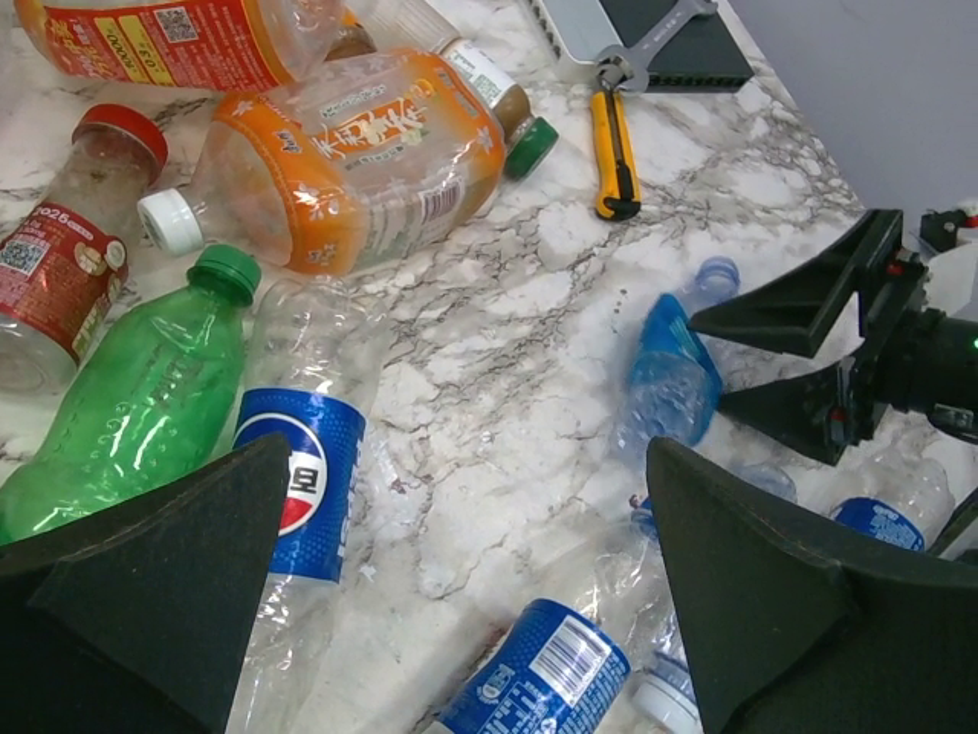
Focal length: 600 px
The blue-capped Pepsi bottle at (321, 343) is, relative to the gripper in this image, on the left.
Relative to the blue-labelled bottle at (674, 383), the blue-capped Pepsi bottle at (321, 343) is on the left in the image.
